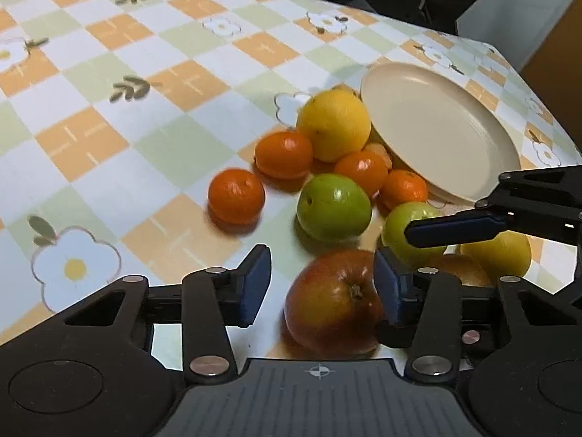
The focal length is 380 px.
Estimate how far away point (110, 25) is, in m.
0.322
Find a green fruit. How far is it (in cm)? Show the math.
Location: (334, 210)
Opposite edges: (298, 200), (370, 218)
Span in the image = √((370 - 298)² + (218 - 200)²) = 74 px
True span ≈ 4.7 cm
Distance = focal length × true span / span in the image = 380 × 4.7 / 74 = 24.1 cm
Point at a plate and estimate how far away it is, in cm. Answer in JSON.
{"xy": [427, 118], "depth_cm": 39.2}
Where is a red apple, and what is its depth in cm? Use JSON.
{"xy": [332, 312], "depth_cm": 16.9}
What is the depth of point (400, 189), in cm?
27.5
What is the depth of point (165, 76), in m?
0.302
